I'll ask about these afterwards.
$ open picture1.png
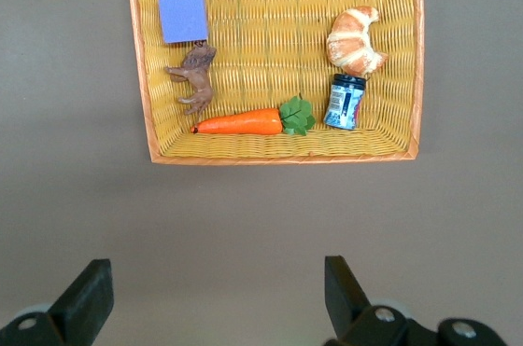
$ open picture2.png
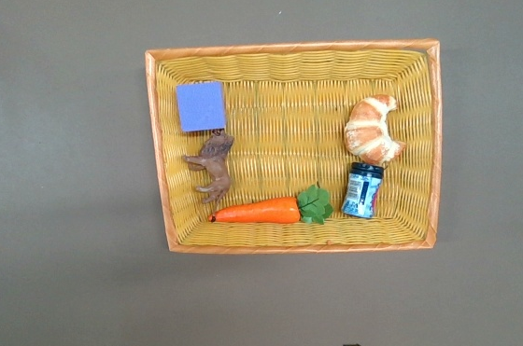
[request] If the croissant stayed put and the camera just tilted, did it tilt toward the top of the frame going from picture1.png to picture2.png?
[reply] yes
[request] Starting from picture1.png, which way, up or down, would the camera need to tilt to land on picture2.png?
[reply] up
